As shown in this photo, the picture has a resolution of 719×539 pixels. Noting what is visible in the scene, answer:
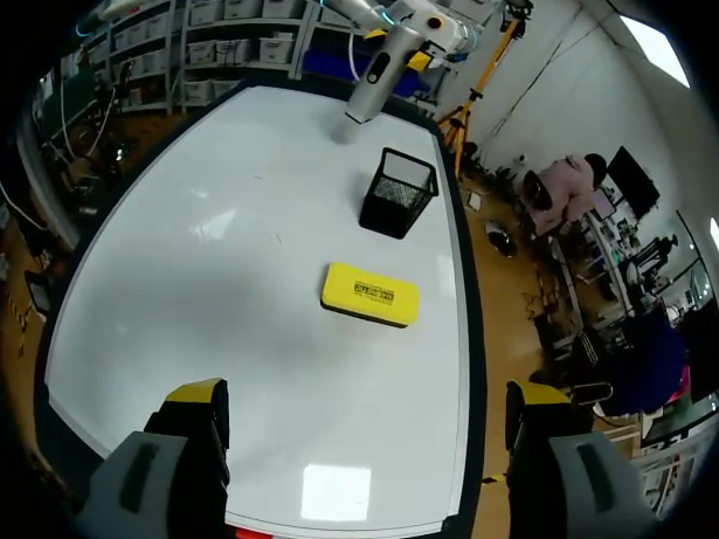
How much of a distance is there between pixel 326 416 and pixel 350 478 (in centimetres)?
7.4

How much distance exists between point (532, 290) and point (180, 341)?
84.47 inches

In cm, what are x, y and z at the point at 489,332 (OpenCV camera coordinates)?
(78.6, 37.9, 131.5)

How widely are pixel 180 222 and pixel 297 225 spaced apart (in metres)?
0.173

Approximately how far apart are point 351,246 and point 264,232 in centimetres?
11.7

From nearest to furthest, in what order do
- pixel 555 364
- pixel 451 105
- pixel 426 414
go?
1. pixel 426 414
2. pixel 555 364
3. pixel 451 105

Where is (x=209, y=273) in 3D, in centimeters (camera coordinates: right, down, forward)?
(-17.7, 0.3, 25.4)

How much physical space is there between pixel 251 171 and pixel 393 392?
381mm

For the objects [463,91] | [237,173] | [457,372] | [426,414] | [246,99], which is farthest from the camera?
[463,91]

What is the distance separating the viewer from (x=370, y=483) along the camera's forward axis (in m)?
0.182

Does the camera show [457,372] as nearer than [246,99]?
Yes

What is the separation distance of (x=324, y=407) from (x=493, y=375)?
1327 millimetres

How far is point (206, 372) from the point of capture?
20.0 centimetres

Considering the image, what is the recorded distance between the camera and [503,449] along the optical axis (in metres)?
0.925

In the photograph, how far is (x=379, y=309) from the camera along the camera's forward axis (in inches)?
10.40

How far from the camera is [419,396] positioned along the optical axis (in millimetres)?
248

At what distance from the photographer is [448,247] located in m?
0.385

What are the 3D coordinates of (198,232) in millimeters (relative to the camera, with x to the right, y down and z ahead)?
(-214, -51, 275)

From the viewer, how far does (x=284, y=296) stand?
0.880 feet

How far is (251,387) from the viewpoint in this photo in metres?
0.208

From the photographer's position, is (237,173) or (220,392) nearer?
(220,392)

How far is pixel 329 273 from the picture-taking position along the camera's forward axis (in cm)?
27.1

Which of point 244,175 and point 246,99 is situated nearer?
point 244,175
